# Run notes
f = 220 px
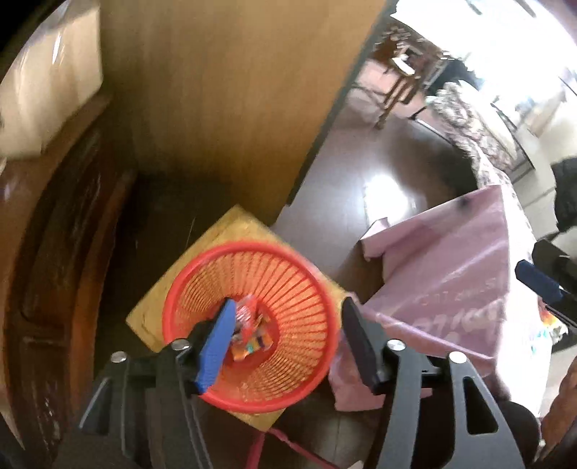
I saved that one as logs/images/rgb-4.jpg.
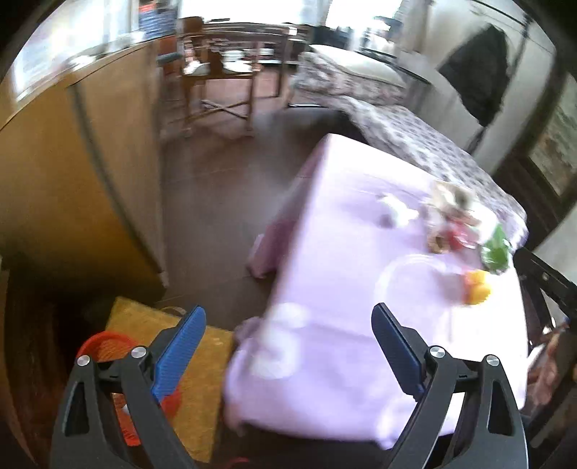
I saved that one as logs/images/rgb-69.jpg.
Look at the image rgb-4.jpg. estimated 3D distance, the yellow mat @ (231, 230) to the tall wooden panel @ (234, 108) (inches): 10.1
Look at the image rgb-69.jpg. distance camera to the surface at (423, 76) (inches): 49.5
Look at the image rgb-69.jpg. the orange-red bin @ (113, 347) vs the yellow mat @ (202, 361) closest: orange-red bin
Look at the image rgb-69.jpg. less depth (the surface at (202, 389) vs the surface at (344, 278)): surface at (344, 278)
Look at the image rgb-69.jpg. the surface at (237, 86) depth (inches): 72.7
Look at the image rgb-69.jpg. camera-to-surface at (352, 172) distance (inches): 13.8
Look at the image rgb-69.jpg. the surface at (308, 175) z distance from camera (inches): 18.9
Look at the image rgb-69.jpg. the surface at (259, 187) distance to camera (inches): 39.4
